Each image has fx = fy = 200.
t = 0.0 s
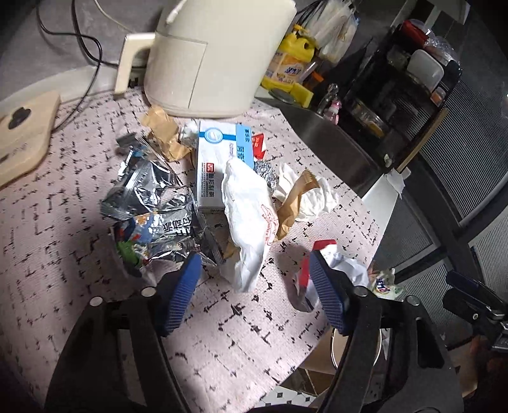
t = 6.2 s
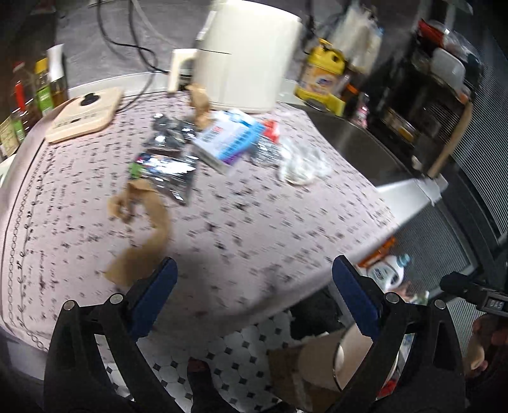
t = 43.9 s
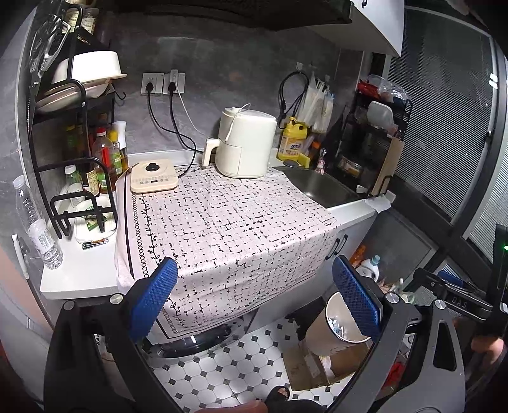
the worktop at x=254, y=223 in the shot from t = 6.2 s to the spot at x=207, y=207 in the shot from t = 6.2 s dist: 5.8 centimeters
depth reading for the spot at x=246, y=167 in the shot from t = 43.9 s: 73.8 centimeters
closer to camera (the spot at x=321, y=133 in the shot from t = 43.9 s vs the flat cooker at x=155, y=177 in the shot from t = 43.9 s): The flat cooker at x=155, y=177 in the shot from t = 43.9 s
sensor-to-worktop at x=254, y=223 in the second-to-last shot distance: 22.2 centimeters
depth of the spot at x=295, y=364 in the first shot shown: 13.7 centimeters
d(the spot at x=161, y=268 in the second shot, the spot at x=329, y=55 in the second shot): 75.1 centimeters
